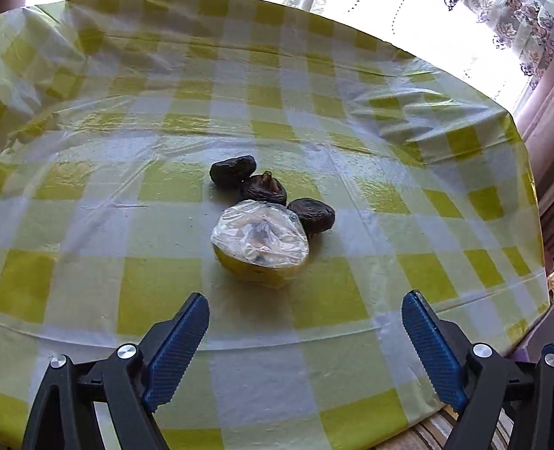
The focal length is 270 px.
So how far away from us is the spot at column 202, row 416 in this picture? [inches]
4.6 in
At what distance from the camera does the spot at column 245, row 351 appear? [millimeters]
150 mm
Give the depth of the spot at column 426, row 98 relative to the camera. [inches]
16.9 in
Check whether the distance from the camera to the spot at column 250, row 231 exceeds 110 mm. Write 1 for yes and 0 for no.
1
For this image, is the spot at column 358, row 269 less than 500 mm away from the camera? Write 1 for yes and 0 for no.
1
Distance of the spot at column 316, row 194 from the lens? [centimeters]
26.7 cm
